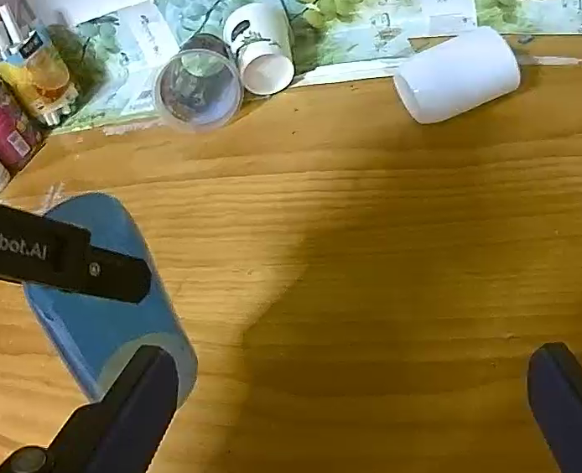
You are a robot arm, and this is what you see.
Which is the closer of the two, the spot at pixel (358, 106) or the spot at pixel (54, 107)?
the spot at pixel (358, 106)

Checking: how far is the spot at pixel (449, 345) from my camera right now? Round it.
about 0.29 m

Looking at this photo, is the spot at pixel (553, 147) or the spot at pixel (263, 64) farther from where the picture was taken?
the spot at pixel (263, 64)

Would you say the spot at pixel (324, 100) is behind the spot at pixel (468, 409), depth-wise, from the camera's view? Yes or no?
yes

